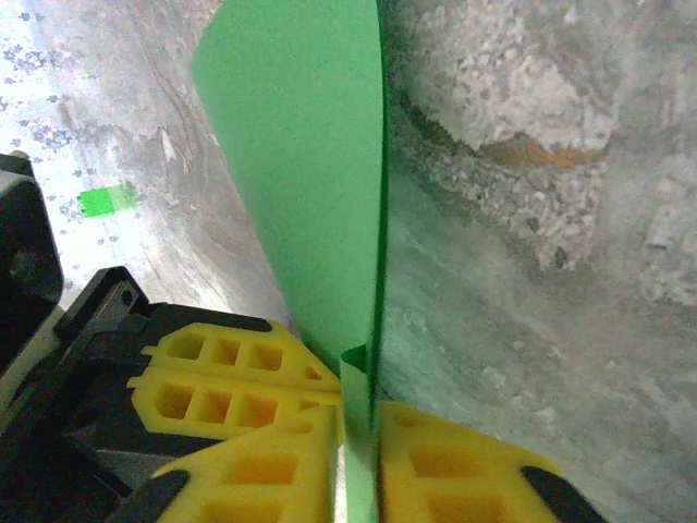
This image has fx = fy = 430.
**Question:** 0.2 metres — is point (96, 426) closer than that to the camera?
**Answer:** yes

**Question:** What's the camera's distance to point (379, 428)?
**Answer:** ~0.078 metres

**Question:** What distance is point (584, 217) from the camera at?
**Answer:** ~0.061 metres

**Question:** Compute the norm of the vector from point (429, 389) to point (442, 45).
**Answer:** ~0.076 metres

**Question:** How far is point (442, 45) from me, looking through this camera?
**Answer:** ~0.072 metres

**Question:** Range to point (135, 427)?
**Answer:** ~0.110 metres

